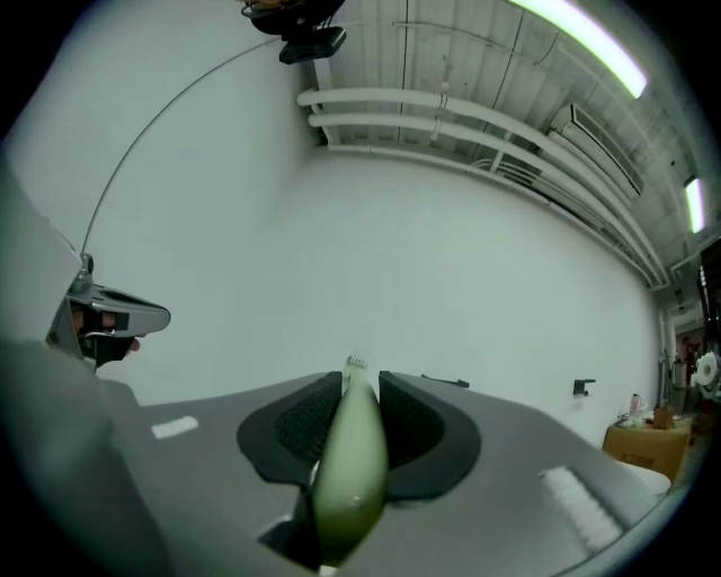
Where along the depth axis is the point at <394, 138>, counting from the camera?
Answer: Measured from the camera, the point at <394, 138> is 124.1 cm away.
For this image, determine the depth of the point at <245, 352>.
Answer: The camera sees the point at <245, 352> at a depth of 70.2 cm.
Estimate the distance from the camera to the point at <418, 331>.
Answer: The depth of the point at <418, 331> is 71.0 cm.
Identify the one closer to the camera: the point at <335, 335> or the point at <490, 203>.
Answer: Of the two, the point at <335, 335> and the point at <490, 203>, the one nearest the camera is the point at <335, 335>.
camera to the point at <401, 276> distance pls
Answer: The camera is separated from the point at <401, 276> by 80.0 cm.
Estimate the distance that separates the point at <490, 203> and the point at <401, 276>.
Answer: Taking depth into account, the point at <490, 203> and the point at <401, 276> are 93.0 cm apart.
I want to know how far the point at <460, 169> is from the camera.
Answer: The range from the camera to the point at <460, 169> is 105.6 cm.
Estimate the real-world distance between the point at <460, 169> and the point at <394, 138>.
Answer: Straight-line distance, the point at <460, 169> to the point at <394, 138>: 67.3 cm.
